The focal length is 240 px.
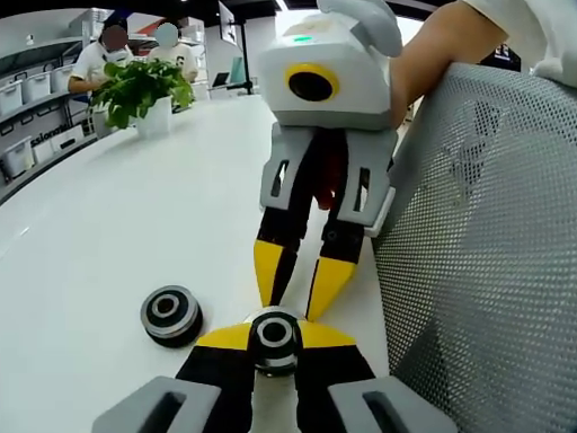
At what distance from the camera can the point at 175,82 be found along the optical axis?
2.041 feet

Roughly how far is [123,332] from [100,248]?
135 mm

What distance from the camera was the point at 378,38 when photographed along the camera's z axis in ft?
0.308

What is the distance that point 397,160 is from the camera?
24.0 centimetres

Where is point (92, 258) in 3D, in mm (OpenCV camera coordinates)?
(-219, 48, 199)

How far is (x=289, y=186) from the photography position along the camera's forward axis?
0.509 feet

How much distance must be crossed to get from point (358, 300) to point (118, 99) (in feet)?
2.738

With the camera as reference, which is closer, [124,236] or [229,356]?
[229,356]

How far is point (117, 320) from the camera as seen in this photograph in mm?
140

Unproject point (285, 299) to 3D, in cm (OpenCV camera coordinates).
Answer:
(-0.2, 5.9, 16.4)

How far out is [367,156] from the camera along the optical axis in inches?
5.40

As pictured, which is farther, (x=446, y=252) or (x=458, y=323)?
(x=446, y=252)

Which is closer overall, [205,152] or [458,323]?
[458,323]

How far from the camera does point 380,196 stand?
131mm

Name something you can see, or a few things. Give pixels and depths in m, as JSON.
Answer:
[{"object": "wheel", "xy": [275, 342], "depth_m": 0.124}, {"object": "potted plant", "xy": [138, 86], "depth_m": 0.554}]

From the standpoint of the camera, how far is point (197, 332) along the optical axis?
0.447 ft

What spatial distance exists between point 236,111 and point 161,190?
751 mm

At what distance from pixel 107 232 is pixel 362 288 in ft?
0.971
